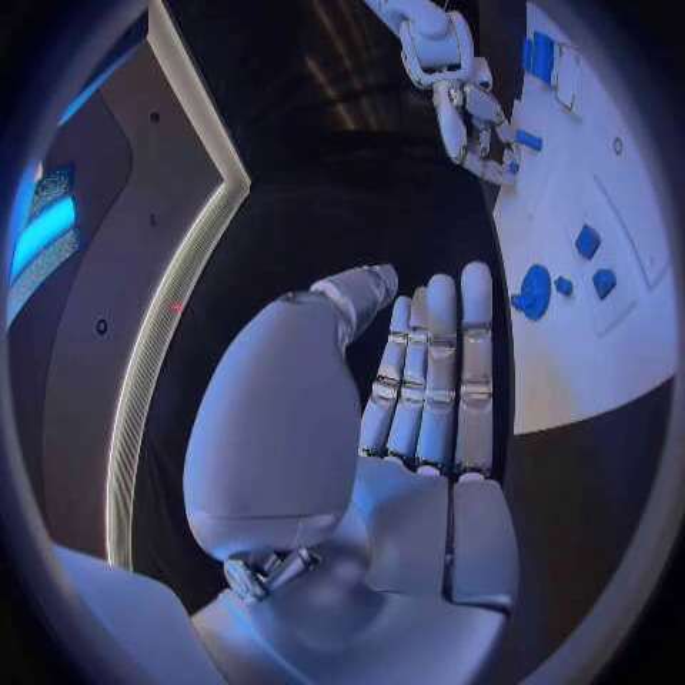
Camera-to-pixel x=336, y=159 range? -> Its depth is about 1.20 meters.
Of pixel x=347, y=159 and pixel x=217, y=194, which is a longer way from the camera? -> I'd go with pixel x=217, y=194.
Check: pixel x=196, y=308 nearer than 0.9 meters to camera? (yes/no) -> No
